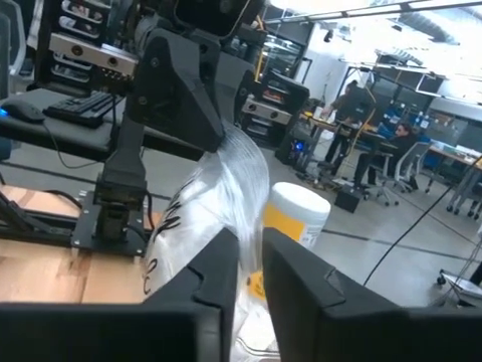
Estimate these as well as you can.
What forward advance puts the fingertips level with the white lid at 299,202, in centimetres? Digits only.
39.9

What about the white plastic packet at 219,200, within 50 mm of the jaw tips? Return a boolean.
True

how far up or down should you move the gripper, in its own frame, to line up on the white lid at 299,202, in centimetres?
down 16.4

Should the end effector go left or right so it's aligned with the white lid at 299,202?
right

